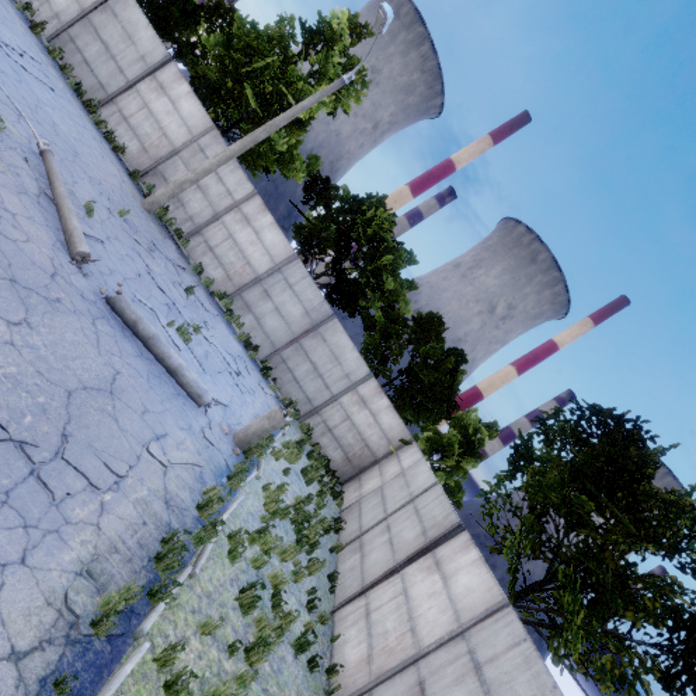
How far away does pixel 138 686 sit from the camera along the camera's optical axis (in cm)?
470

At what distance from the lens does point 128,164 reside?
18174mm

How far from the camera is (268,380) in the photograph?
18433 millimetres

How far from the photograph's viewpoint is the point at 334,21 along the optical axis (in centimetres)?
2038

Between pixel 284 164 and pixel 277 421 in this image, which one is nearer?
pixel 277 421

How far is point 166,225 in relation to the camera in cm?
1826

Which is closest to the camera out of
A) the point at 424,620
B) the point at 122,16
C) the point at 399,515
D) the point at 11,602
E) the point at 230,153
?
the point at 11,602

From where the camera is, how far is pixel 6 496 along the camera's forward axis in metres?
4.78

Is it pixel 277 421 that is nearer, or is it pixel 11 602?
pixel 11 602

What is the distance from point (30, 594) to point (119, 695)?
4.50 feet

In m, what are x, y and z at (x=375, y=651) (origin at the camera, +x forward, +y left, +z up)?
(8.22, -0.53, -5.82)

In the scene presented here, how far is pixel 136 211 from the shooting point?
15.9m

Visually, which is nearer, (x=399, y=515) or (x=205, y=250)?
(x=399, y=515)

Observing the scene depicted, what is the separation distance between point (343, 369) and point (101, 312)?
35.7 feet

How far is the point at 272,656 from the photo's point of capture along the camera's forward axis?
7171 millimetres

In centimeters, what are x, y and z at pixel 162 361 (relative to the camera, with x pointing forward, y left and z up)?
(996, 400, -32)

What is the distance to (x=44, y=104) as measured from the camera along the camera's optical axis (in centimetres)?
1379

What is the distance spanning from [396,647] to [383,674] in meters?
0.58

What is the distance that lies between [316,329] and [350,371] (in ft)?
7.39

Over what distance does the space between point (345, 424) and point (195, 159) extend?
40.0ft

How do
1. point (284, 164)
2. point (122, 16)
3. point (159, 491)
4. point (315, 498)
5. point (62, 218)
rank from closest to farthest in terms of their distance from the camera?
point (159, 491) < point (62, 218) < point (315, 498) < point (122, 16) < point (284, 164)

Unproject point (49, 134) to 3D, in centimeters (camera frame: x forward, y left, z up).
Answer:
(1271, 784, 560)

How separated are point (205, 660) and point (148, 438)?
3630 millimetres
